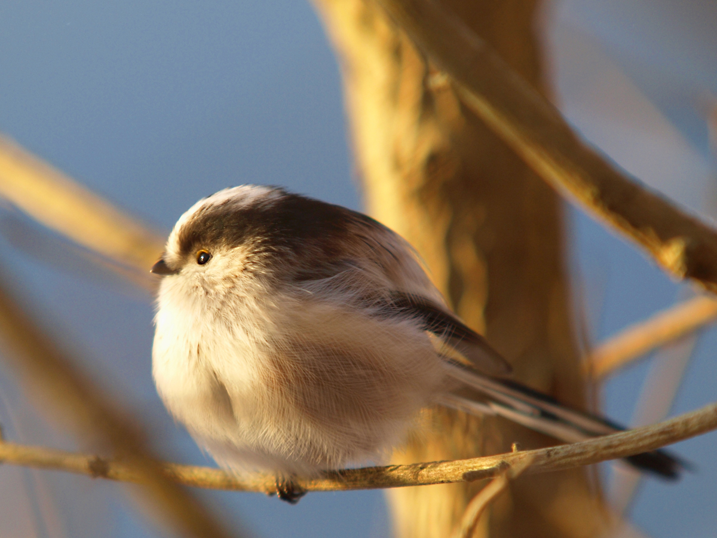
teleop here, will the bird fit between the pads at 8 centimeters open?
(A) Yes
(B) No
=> A
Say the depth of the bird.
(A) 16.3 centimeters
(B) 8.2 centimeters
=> A
